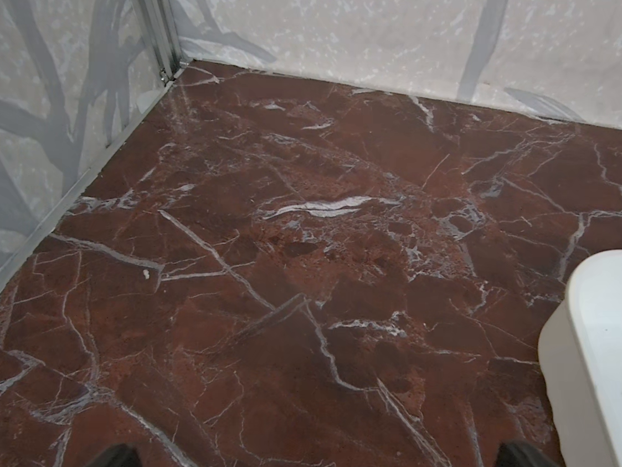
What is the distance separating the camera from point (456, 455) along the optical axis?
0.22 m

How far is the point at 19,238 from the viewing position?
1.202ft

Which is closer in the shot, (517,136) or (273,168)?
(273,168)

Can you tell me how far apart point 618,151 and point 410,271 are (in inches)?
10.95

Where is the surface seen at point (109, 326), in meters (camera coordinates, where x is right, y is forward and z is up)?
(-0.144, 0.266, -0.063)

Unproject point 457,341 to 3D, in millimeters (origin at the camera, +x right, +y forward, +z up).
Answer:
(104, 260, -72)

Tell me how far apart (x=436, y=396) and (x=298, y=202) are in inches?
7.32

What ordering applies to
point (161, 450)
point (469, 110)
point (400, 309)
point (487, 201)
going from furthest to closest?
point (469, 110) > point (487, 201) > point (400, 309) > point (161, 450)

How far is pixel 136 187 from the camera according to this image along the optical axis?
1.146ft

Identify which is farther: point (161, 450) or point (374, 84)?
point (374, 84)

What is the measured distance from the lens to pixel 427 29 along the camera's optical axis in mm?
427

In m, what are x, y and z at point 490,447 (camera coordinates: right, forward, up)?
(0.109, 0.220, -0.122)

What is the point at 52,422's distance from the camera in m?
0.23

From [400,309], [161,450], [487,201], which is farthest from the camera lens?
[487,201]

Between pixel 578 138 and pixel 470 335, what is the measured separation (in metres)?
0.27

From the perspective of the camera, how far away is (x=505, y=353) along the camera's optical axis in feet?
0.84

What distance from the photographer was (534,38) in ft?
1.33

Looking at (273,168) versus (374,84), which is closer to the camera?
(273,168)

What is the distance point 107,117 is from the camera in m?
0.45

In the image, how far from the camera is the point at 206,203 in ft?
1.11

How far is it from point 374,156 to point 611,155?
0.801 ft

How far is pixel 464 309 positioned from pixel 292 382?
137 millimetres

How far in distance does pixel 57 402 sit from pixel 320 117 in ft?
1.08
